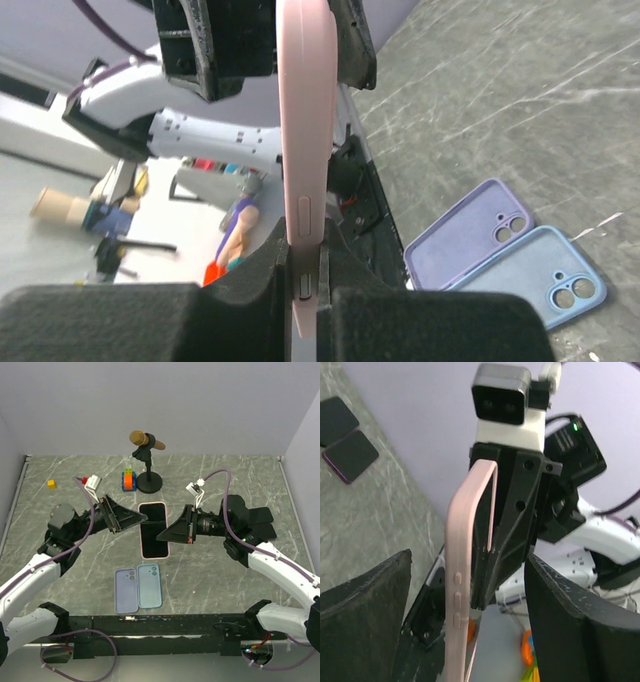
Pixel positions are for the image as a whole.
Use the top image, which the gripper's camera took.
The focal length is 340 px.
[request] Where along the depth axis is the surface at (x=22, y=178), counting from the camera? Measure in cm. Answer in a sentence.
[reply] The distance from the camera to the surface at (x=22, y=178) is 260.7 centimetres.
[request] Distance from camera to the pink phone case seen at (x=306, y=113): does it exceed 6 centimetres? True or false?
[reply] true
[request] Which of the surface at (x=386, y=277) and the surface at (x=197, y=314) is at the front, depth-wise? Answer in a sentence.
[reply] Between the surface at (x=386, y=277) and the surface at (x=197, y=314), the one closer to the camera is the surface at (x=197, y=314).
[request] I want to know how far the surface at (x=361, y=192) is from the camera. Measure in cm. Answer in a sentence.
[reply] The surface at (x=361, y=192) appears at a camera distance of 55.6 centimetres.
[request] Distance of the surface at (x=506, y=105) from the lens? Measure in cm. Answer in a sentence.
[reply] The camera is separated from the surface at (x=506, y=105) by 39.5 centimetres.
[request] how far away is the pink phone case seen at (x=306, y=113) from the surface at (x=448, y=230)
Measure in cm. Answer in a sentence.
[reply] The surface at (x=448, y=230) and the pink phone case seen at (x=306, y=113) sit about 36.3 centimetres from each other.
